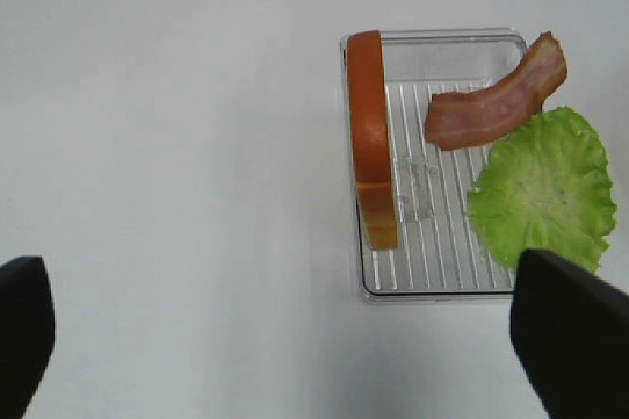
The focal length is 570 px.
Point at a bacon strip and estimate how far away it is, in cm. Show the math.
Position in the image: (478, 116)
Edges: (426, 139), (565, 61)
Span in the image = √((565 − 426)² + (139 − 61)²) = 159 px
Actual span ≈ 11.0 cm
Depth = focal length × actual span / span in the image = 570 × 11.0 / 159 = 39.4 cm
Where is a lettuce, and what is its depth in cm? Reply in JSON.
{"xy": [541, 194], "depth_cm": 38.0}
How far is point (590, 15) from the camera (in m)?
0.49
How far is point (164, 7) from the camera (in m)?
0.49
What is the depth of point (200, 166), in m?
0.43
